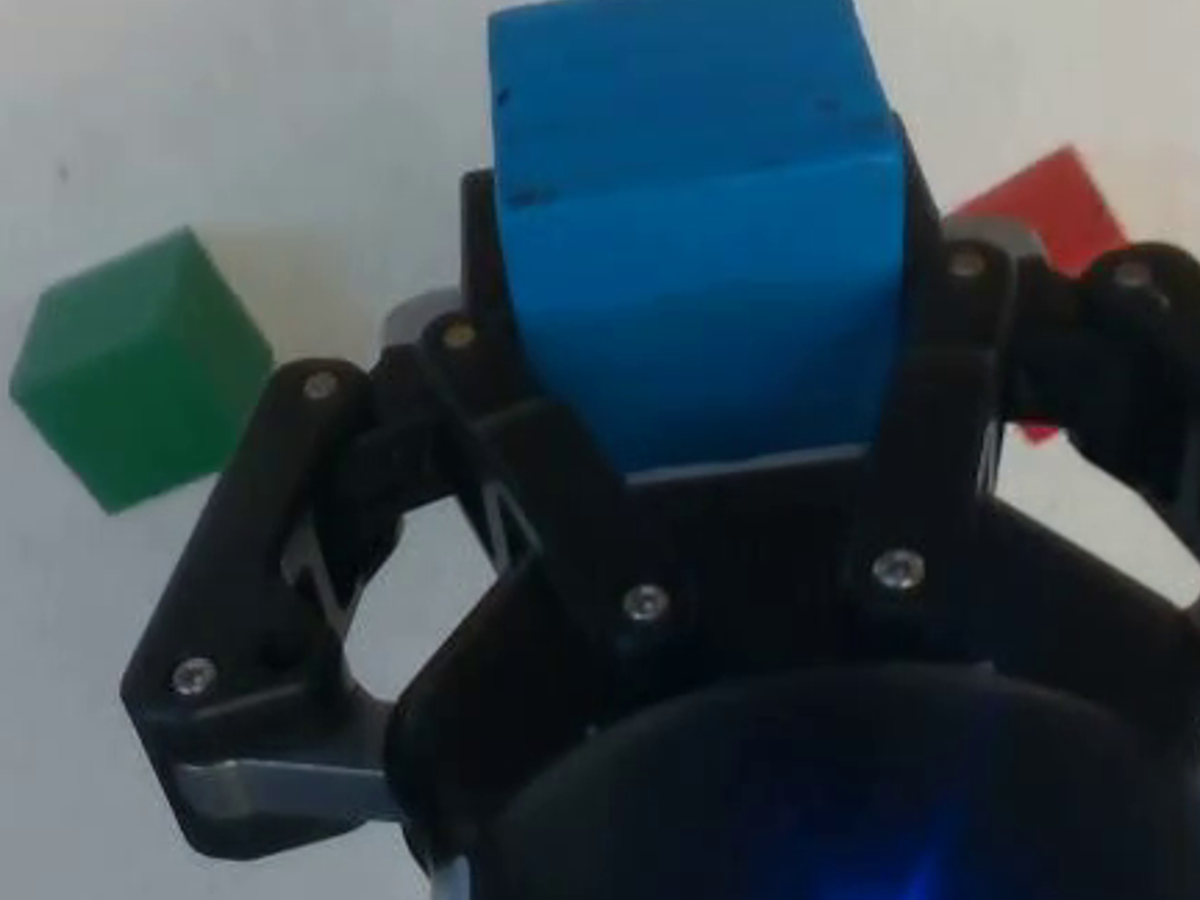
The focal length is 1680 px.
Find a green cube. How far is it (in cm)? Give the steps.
Location: (143, 365)
Edges: (46, 437), (239, 307)
Size in pixels = sqrt((239 - 46)^2 + (437 - 307)^2) = 233 px
Physical size: about 6.7 cm
Distance = focal length * physical size / size in pixels = 1680 * 6.7 / 233 = 48.3 cm
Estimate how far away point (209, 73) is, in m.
0.45
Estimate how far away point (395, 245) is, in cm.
48.3
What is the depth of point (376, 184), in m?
0.47
